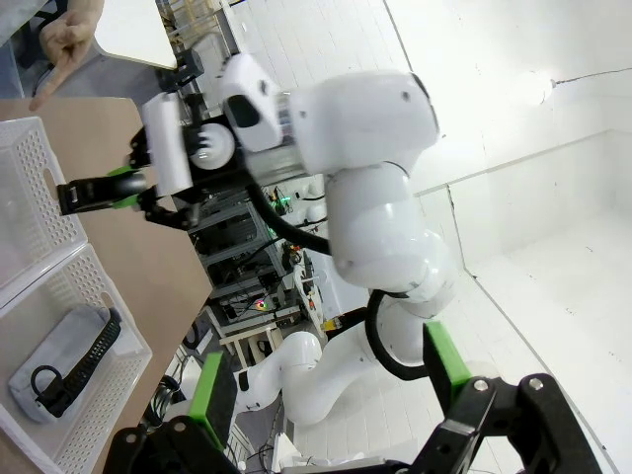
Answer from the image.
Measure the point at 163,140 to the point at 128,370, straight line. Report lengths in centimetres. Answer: 42 cm
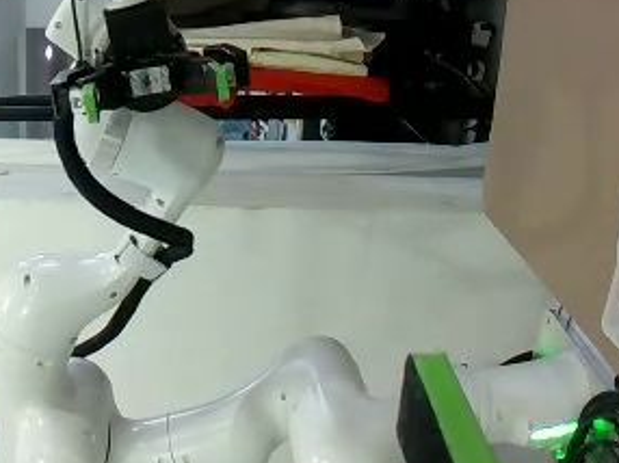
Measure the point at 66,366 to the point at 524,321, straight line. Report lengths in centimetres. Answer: 166 cm
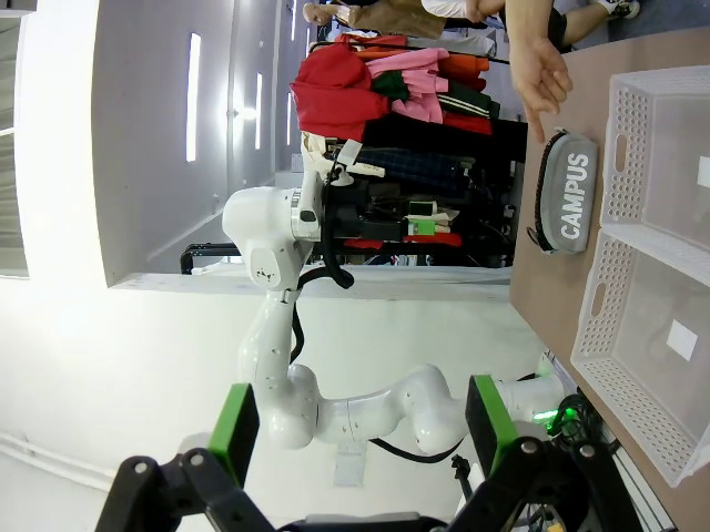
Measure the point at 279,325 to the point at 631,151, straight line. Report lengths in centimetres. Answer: 63 cm
